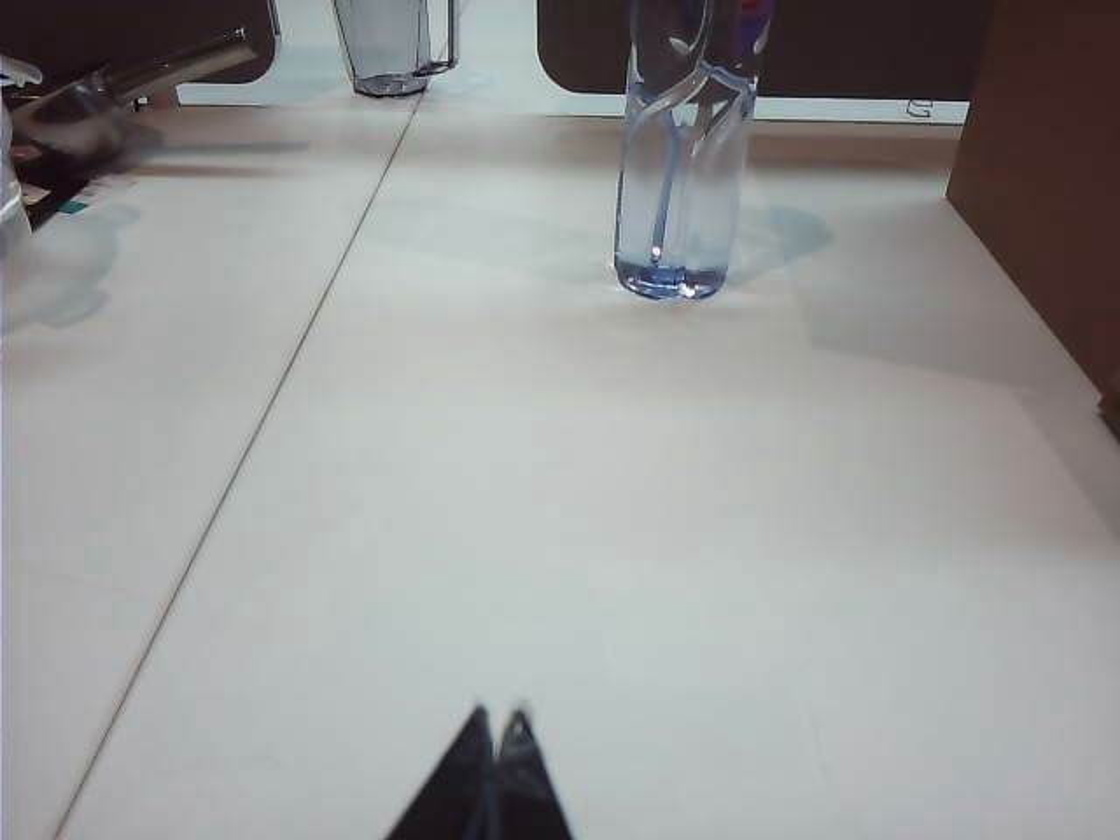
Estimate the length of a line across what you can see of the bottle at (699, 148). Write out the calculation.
Real size ~ 5.8 cm
Edge pixels: (623, 143), (744, 151)
Size in pixels = sqrt((744 - 623)**2 + (151 - 143)**2) = 121 px
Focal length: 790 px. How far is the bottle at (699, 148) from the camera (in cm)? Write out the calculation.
Depth = focal length * real size / size in pixels = 790 * 5.8 / 121 = 37.9 cm
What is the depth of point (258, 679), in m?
0.240
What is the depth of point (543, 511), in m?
0.297
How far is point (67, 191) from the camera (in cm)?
51.8
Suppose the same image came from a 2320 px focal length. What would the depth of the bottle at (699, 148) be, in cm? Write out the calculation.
Depth = focal length * real size / size in pixels = 2320 * 5.8 / 121 = 111.2 cm
